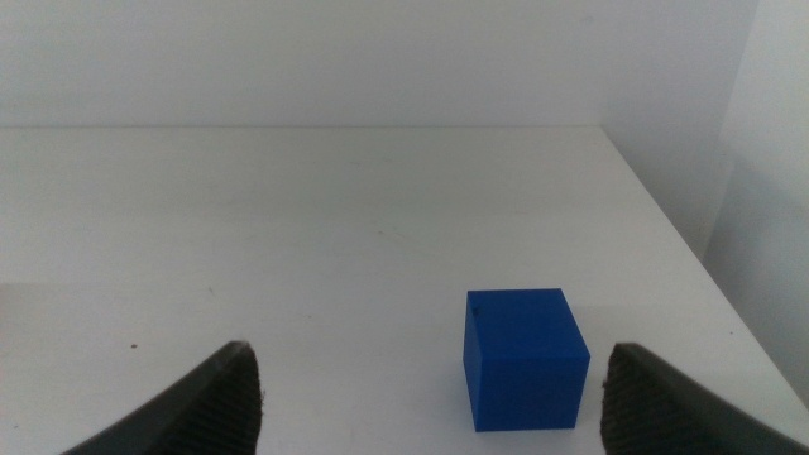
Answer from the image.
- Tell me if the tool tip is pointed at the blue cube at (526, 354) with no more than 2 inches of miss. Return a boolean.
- false
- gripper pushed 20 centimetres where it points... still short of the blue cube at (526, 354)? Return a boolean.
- false
